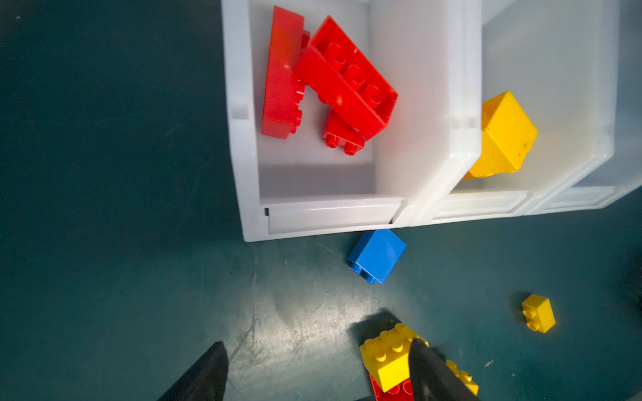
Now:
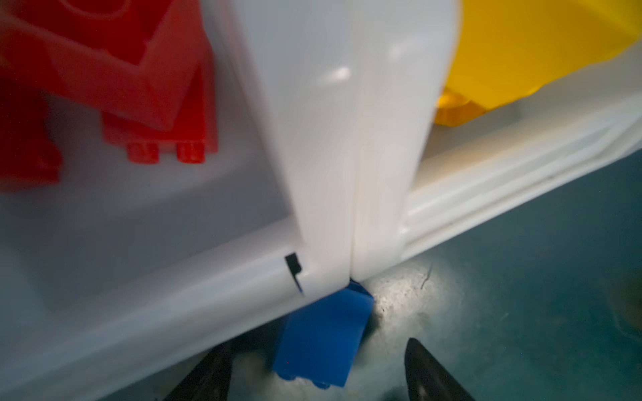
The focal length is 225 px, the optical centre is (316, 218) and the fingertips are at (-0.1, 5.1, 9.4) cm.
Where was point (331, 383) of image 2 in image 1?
[376, 278]
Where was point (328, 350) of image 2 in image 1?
[382, 259]
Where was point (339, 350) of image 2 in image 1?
[386, 261]
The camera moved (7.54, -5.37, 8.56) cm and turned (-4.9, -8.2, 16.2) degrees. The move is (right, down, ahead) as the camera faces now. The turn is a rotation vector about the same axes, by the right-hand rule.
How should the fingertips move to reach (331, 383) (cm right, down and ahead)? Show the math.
Match in image 1: (376, 278)
Lens distortion: small
With the camera's turn undone = (376, 278) rotated by (4.9, 8.2, -16.2) degrees = (423, 236)
Shift in y = 236 − 383 = -147 px
Pixels from centre = 236 − 218 = 18 px
Depth = (focal length × move down − pixels from centre × move ahead) ÷ shift = (225 × (-5.37) − 18 × 8.56) ÷ (-147) = (-1208.25 − 154.08) ÷ (-147) = -1362.33 ÷ (-147) = 9.3 cm
Right of the camera ≈ 0.6 cm
Down from the camera ≈ 6.3 cm
From the fingertips = (right, down, depth) − fingertips = (0.6, 6.3, 9.3) − (-0.1, 5.1, 9.4) = (0.7, 1.2, -0.1) cm
Between the fingers? maybe
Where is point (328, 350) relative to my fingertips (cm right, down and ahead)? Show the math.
Match in image 1: (382, 259)
Lens distortion: small
With the camera's turn undone = (382, 259) rotated by (4.9, 8.2, -16.2) degrees = (424, 216)
Shift in y = 216 − 350 = -134 px
Pixels from centre = 216 − 218 = -2 px
Depth = (focal length × move down − pixels from centre × move ahead) ÷ shift = (225 × (-5.37) − (-2) × 8.56) ÷ (-134) = (-1208.25 − (-17.12)) ÷ (-134) = -1191.13 ÷ (-134) = 8.9 cm
Right of the camera ≈ 0.5 cm
Down from the camera ≈ 4.8 cm
From the fingertips = (right, down, depth) − fingertips = (0.5, 4.8, 8.9) − (-0.1, 5.1, 9.4) = (0.6, -0.3, -0.5) cm
Between the fingers? yes
